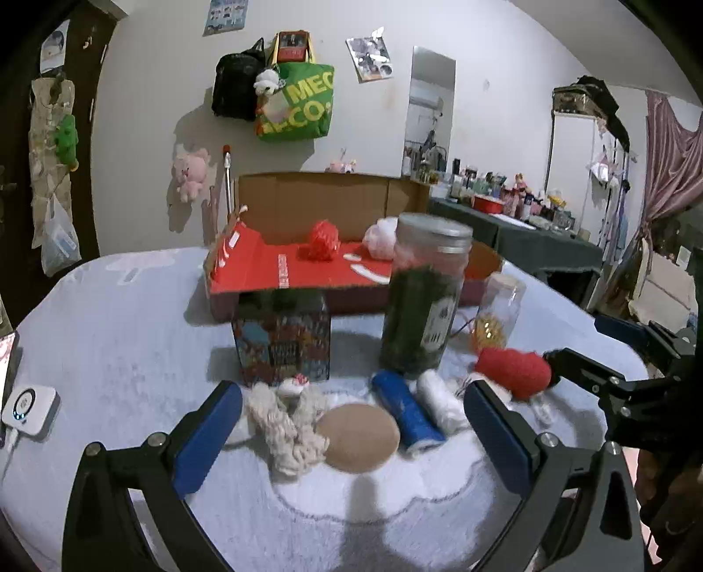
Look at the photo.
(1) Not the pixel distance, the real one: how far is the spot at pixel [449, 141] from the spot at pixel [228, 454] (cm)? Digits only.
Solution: 168.1
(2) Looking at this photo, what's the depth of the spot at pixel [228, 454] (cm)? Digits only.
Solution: 13.9
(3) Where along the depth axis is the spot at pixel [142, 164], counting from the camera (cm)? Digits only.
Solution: 90.1
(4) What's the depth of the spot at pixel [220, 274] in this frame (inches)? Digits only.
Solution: 11.3
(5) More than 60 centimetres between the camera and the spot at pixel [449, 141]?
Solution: yes
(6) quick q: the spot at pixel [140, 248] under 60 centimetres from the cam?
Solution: no
